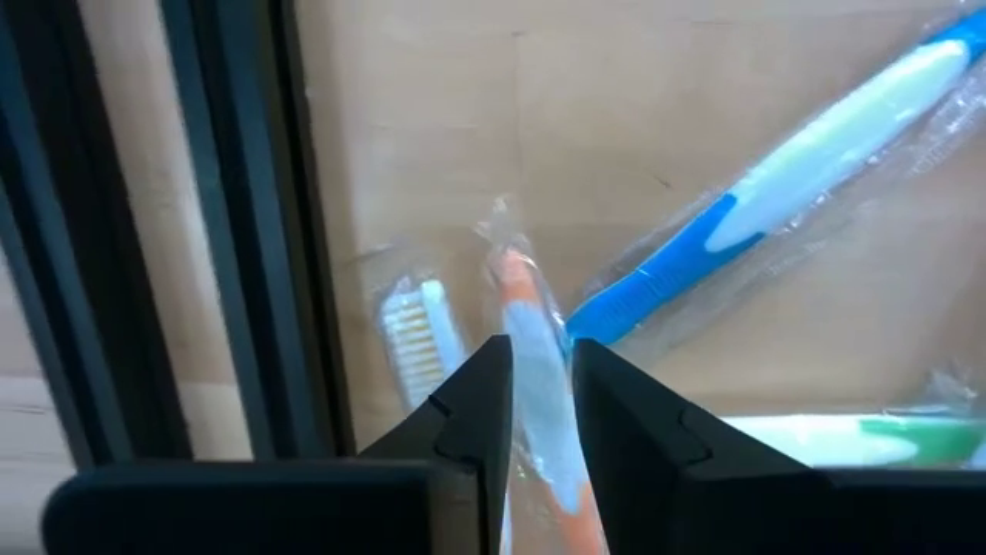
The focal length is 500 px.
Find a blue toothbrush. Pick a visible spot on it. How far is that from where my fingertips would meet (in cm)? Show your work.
Where the fingertips would meet: pixel (542, 369), depth ≈ 11.0 cm
Blue toothbrush: pixel (823, 154), depth ≈ 10.9 cm
Ahead = object depth - fingertip depth = 10.9 - 11.0 = -0.1 cm
Right of the fingertips ≈ 6.2 cm
Down from the fingertips ≈ -4.7 cm
Straight-line distance = √(ahead² + right² + down²) = √((-0.1)² + 6.2² + (-4.7)²) = 7.8 cm
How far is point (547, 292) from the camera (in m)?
0.12
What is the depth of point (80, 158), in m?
0.12
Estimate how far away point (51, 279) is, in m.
0.13
